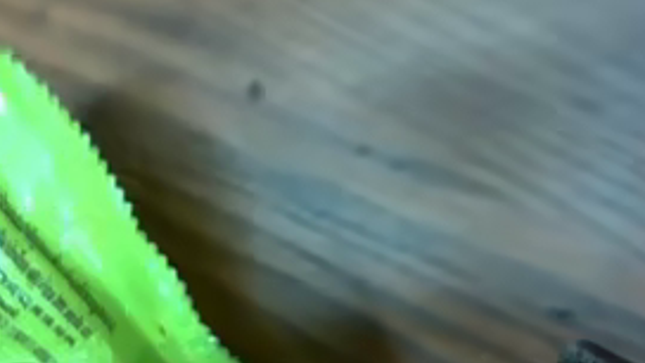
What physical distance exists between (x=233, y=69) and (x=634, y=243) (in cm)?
9.4

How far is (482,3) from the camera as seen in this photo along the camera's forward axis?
0.179 meters

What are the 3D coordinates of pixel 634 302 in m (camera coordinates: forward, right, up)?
(0.175, 0.062, -0.024)

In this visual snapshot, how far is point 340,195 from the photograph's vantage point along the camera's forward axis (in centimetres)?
18.4

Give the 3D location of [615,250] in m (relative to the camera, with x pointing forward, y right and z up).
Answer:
(0.175, 0.059, -0.013)

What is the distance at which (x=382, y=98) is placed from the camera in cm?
18.2

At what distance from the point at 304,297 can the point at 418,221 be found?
3.1cm

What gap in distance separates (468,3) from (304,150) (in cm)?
5.0

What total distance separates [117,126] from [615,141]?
0.373 feet

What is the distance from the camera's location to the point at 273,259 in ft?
0.611

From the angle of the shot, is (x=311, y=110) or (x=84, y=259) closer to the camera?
(x=84, y=259)

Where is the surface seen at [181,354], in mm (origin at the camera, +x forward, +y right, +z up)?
(155, -28, -34)

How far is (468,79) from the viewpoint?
17.9 centimetres

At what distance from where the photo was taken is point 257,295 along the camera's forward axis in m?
0.187

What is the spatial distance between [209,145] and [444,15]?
6.3 centimetres

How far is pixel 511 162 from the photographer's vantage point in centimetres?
17.8

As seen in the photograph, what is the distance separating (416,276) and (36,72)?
109mm

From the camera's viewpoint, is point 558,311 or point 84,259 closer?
point 84,259

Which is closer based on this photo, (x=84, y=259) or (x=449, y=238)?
(x=84, y=259)

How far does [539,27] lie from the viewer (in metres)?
0.177

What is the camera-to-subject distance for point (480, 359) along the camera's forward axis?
0.179 m
